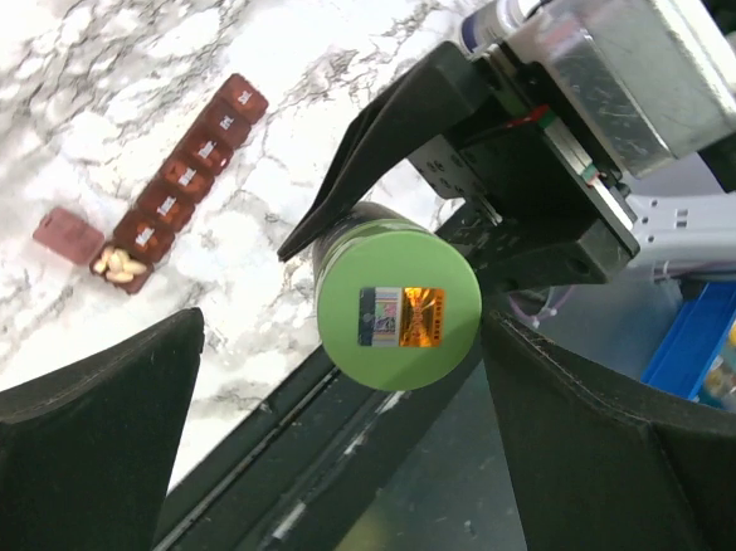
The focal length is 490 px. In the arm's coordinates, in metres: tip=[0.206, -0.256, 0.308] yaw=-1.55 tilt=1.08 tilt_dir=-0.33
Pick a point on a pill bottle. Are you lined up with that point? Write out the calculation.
Pill bottle: pixel (399, 296)
Where the gripper would land if it went straight down: (340, 317)
Gap right in the picture ≈ 0.011 m
Gap up in the picture ≈ 0.007 m
Picture right, in the arm's axes = (cos(yaw), sin(yaw)) = (cos(-1.55), sin(-1.55)) = (0.021, -1.000)
Picture up, in the arm's axes = (-sin(yaw), cos(yaw)) = (1.000, 0.021)
Move = gap right * picture right + gap up * picture up = 0.011 * (0.021, -1.000) + 0.007 * (1.000, 0.021) = (0.007, -0.011) m
Target = tip + move = (0.206, -0.256) + (0.007, -0.011) = (0.213, -0.267) m
Length of the move = sqrt(0.007^2 + (-0.011)^2) = 0.013 m
Lined up (within 0.02 m)? 0.013 < 0.02, so yes
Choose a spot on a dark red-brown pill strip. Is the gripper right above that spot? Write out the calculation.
Dark red-brown pill strip: pixel (63, 230)
Where the gripper would land if it went straight down: (340, 317)
Gap right in the picture ≈ -0.068 m
Gap up in the picture ≈ 0.055 m
Picture right, in the arm's axes = (cos(yaw), sin(yaw)) = (cos(-1.55), sin(-1.55)) = (0.021, -1.000)
Picture up, in the arm's axes = (-sin(yaw), cos(yaw)) = (1.000, 0.021)
Move = gap right * picture right + gap up * picture up = -0.068 * (0.021, -1.000) + 0.055 * (1.000, 0.021) = (0.054, 0.069) m
Target = tip + move = (0.206, -0.256) + (0.054, 0.069) = (0.260, -0.187) m
Length of the move = sqrt(0.054^2 + 0.069^2) = 0.088 m
Lined up (within 0.02 m)? 0.088 >= 0.02, so no
